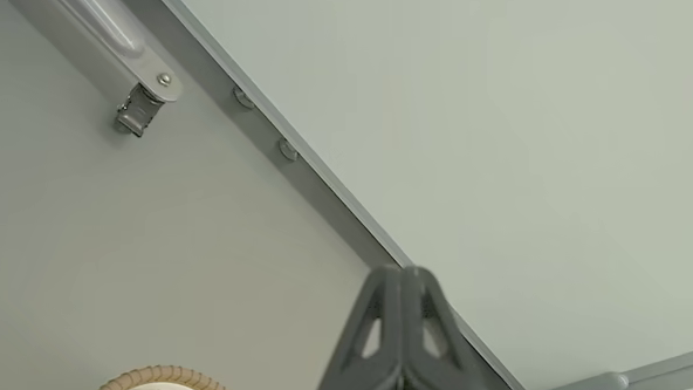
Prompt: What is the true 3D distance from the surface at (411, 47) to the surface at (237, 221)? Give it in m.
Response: 0.293

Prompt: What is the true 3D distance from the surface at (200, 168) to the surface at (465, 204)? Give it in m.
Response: 0.335

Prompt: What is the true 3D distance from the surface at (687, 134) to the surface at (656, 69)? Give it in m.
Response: 0.087

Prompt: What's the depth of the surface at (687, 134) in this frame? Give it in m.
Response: 0.614

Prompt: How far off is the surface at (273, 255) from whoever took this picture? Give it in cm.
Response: 73.5

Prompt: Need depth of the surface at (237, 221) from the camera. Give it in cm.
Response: 71.7

